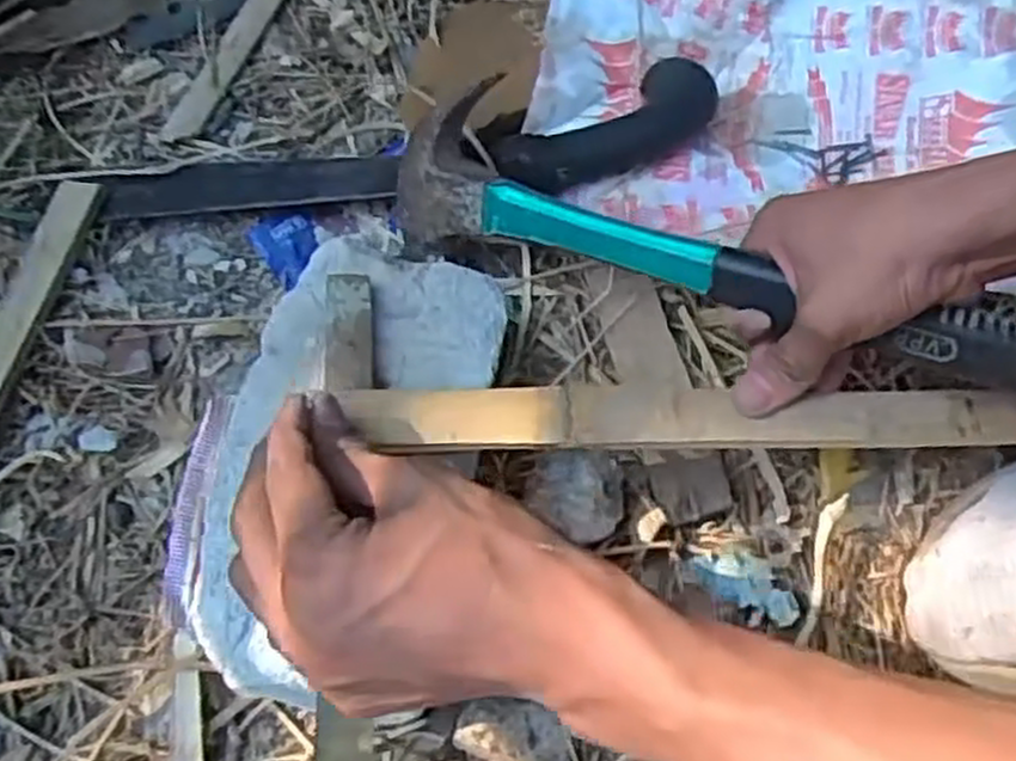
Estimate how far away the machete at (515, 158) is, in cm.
52.2
